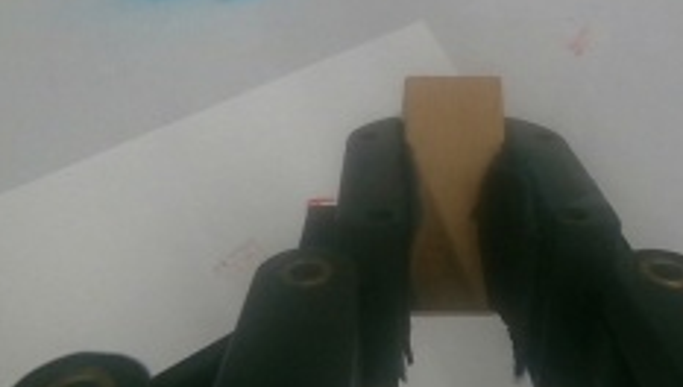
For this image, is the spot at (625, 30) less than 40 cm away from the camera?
Yes.
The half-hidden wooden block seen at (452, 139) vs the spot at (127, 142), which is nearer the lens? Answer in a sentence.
Of the two, the half-hidden wooden block seen at (452, 139) and the spot at (127, 142), the one nearest the camera is the half-hidden wooden block seen at (452, 139).
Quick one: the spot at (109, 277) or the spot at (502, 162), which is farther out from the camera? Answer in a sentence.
Of the spot at (502, 162) and the spot at (109, 277), the camera is farther from the spot at (109, 277).
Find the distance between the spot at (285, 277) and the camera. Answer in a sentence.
Along the camera's viewing axis, the spot at (285, 277) is 7.5 cm out.
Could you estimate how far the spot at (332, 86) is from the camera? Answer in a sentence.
The distance from the camera to the spot at (332, 86) is 18.1 cm.
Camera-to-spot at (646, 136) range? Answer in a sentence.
The distance between the lens and the spot at (646, 136) is 17.7 cm.
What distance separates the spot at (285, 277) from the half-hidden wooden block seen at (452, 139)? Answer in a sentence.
The spot at (285, 277) and the half-hidden wooden block seen at (452, 139) are 4.5 cm apart.
